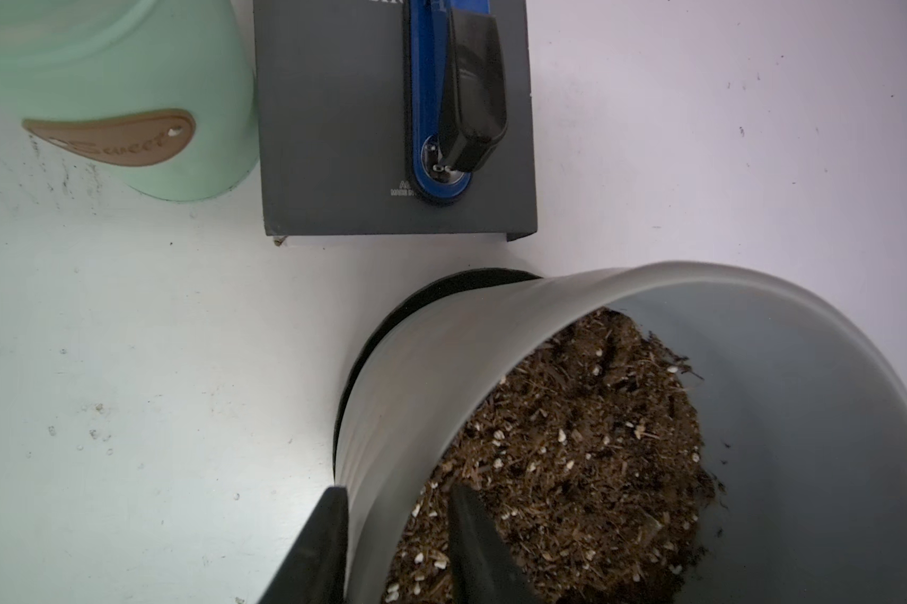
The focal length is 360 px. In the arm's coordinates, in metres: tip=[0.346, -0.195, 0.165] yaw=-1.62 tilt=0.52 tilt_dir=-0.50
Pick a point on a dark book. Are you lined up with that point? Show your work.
Dark book: pixel (328, 34)
Going straight down, the gripper lands at: (347, 378)
Gap right in the picture: about -0.014 m
Gap up in the picture: about 0.195 m
Picture right, in the arm's axes = (cos(yaw), sin(yaw)) = (cos(-1.62), sin(-1.62)) = (-0.049, -0.999)
Picture up, in the arm's axes = (-sin(yaw), cos(yaw)) = (0.999, -0.049)
Move = gap right * picture right + gap up * picture up = -0.014 * (-0.049, -0.999) + 0.195 * (0.999, -0.049) = (0.195, 0.004) m
Goal = tip + move = (0.346, -0.195) + (0.195, 0.004) = (0.541, -0.191) m
Distance to move = sqrt(0.195^2 + 0.004^2) = 0.195 m
Lined up (within 0.02 m)? 0.195 >= 0.02, so no
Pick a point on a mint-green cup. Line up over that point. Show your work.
Mint-green cup: pixel (70, 54)
Going straight down, the gripper lands at: (347, 378)
Gap right in the picture: about -0.089 m
Gap up in the picture: about 0.117 m
Picture right, in the arm's axes = (cos(yaw), sin(yaw)) = (cos(-1.62), sin(-1.62)) = (-0.049, -0.999)
Picture up, in the arm's axes = (-sin(yaw), cos(yaw)) = (0.999, -0.049)
Move = gap right * picture right + gap up * picture up = -0.089 * (-0.049, -0.999) + 0.117 * (0.999, -0.049) = (0.121, 0.083) m
Goal = tip + move = (0.346, -0.195) + (0.121, 0.083) = (0.467, -0.112) m
Distance to move = sqrt(0.121^2 + 0.083^2) = 0.147 m
Lined up to begin with (within 0.02 m)? 0.147 >= 0.02, so no
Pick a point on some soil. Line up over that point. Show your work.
Soil: pixel (575, 452)
Going straight down, the gripper lands at: (347, 378)
Gap right in the picture: about 0.088 m
Gap up in the picture: about -0.012 m
Picture right, in the arm's axes = (cos(yaw), sin(yaw)) = (cos(-1.62), sin(-1.62)) = (-0.049, -0.999)
Picture up, in the arm's axes = (-sin(yaw), cos(yaw)) = (0.999, -0.049)
Move = gap right * picture right + gap up * picture up = 0.088 * (-0.049, -0.999) + (-0.012) * (0.999, -0.049) = (-0.016, -0.087) m
Goal = tip + move = (0.346, -0.195) + (-0.016, -0.087) = (0.330, -0.282) m
Distance to move = sqrt((-0.016)^2 + (-0.087)^2) = 0.088 m
Lined up to begin with (within 0.02 m)? 0.088 >= 0.02, so no
